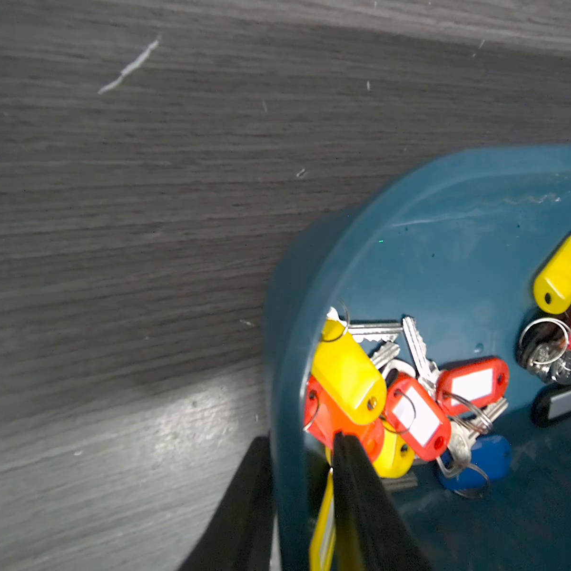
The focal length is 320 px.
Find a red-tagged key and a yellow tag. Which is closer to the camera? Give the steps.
Red-tagged key: at (416, 417), depth ~ 13.1 cm
Yellow tag: at (562, 278), depth ~ 15.5 cm
Compare the depths: 13.1 < 15.5
Answer: red-tagged key
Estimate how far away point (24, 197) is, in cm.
9.1
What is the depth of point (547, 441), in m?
0.168
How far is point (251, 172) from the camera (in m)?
0.112
